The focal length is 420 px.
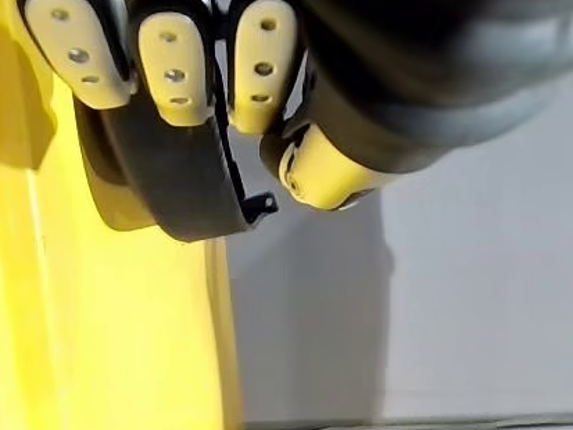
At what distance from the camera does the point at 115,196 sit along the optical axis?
0.502 ft

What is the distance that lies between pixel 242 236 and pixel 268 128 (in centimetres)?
57.7

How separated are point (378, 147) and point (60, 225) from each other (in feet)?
0.238

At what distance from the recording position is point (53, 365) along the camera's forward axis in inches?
3.25

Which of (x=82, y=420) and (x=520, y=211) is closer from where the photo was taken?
(x=82, y=420)

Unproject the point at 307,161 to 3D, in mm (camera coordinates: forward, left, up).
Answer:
(97, -5, 12)

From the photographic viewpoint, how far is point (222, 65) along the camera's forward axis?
0.144 meters

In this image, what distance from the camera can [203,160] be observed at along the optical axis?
5.03 inches

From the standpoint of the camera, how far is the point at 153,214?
0.136m

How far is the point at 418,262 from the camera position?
734 mm

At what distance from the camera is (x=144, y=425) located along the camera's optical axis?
17.3 cm

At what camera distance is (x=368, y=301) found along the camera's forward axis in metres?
0.731

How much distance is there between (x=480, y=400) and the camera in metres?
0.791

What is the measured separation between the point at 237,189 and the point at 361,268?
601 mm

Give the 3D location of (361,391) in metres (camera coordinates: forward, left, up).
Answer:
(0.753, -0.124, -0.295)

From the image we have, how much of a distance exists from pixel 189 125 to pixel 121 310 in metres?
0.083

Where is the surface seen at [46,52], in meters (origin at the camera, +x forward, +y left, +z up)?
(0.082, 0.051, 0.035)

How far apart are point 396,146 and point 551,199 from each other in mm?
798

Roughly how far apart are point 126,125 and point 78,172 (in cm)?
2.2

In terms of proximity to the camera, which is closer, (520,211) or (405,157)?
(405,157)

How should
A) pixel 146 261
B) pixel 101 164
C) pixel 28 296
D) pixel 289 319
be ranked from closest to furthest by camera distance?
pixel 28 296, pixel 101 164, pixel 146 261, pixel 289 319

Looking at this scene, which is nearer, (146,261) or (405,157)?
(405,157)

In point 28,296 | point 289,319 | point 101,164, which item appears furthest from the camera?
point 289,319
